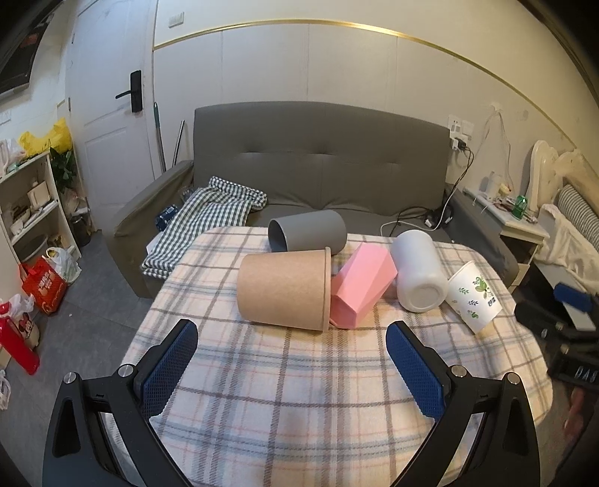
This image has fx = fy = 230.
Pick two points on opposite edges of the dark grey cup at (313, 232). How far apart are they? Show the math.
True size ≈ 11.6 cm
Endpoints: (267, 232), (347, 232)
Apparent size = 347 - 267 = 80 px
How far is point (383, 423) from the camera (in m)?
0.157
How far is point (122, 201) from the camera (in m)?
1.231
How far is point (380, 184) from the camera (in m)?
0.886
